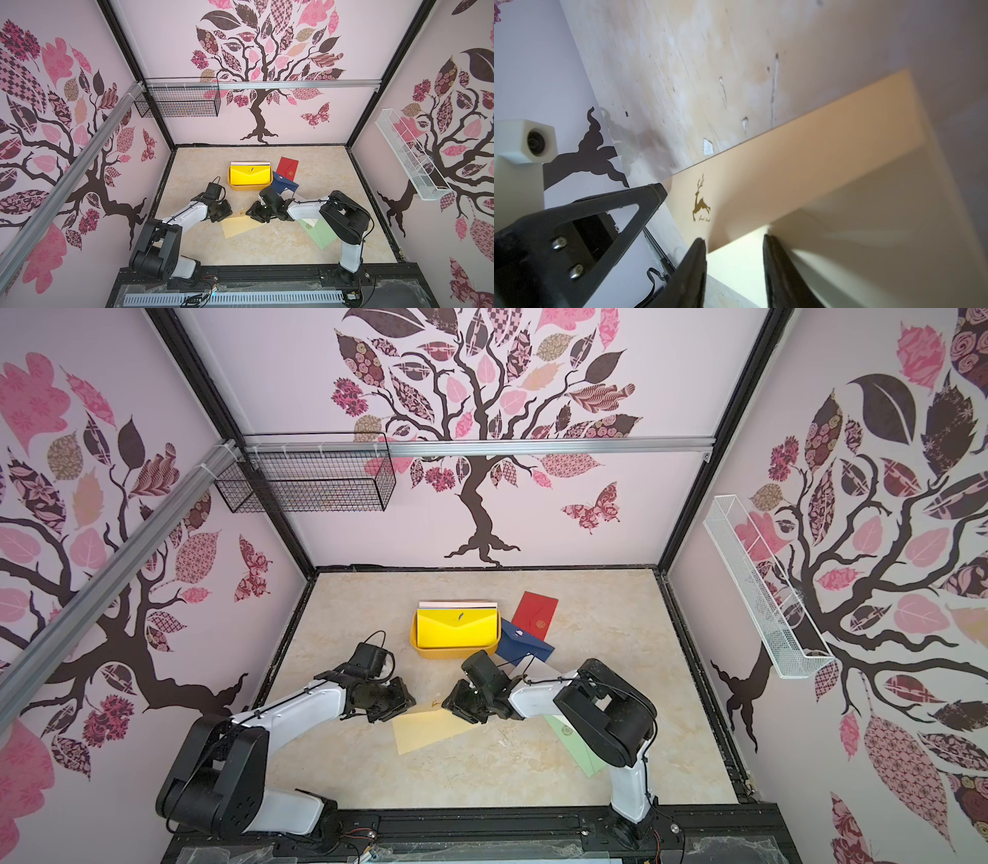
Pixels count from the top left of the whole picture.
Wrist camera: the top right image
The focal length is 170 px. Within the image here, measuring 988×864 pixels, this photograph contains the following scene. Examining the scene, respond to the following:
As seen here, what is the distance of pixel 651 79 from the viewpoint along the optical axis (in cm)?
14.6

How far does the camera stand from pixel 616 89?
0.800 feet

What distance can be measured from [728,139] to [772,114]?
0.109 ft

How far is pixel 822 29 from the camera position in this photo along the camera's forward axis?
0.050 m

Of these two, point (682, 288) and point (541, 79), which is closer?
point (682, 288)

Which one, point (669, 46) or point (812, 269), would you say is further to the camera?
point (669, 46)

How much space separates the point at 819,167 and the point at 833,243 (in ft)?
0.097

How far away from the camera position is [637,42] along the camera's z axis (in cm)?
14.4

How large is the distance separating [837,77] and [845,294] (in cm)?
8.2

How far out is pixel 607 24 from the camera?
7.33 inches

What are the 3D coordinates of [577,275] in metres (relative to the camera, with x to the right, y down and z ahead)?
(-0.106, 0.080, 0.117)

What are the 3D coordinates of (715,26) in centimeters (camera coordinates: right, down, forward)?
(-0.9, -5.2, 7.9)

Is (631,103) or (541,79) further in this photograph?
(541,79)

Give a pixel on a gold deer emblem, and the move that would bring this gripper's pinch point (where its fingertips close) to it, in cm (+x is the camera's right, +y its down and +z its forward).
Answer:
[700, 204], offset (-2.9, -0.7, 4.9)

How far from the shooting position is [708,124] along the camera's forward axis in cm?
10.7

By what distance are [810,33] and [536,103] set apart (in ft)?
1.964

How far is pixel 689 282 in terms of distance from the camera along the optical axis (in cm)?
6.7

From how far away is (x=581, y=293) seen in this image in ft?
0.376
